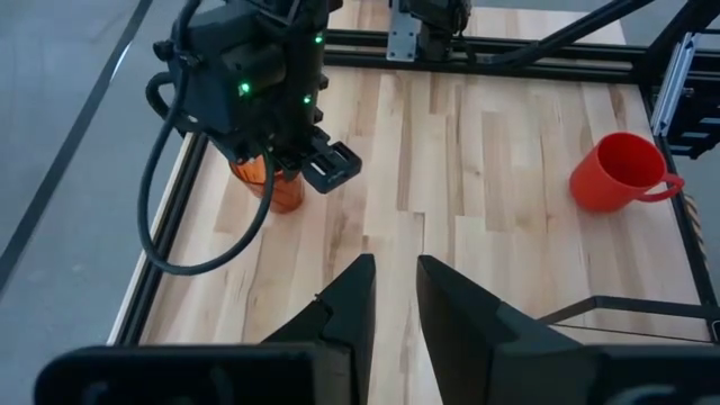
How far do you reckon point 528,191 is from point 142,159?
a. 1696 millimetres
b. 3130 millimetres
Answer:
a
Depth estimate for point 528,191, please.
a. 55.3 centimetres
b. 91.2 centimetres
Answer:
a
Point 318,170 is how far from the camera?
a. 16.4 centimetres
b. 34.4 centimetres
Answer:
b
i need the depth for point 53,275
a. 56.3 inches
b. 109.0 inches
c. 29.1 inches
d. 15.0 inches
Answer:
a
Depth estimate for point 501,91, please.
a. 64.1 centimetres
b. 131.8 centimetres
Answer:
a
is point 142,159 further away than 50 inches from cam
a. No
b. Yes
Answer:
b
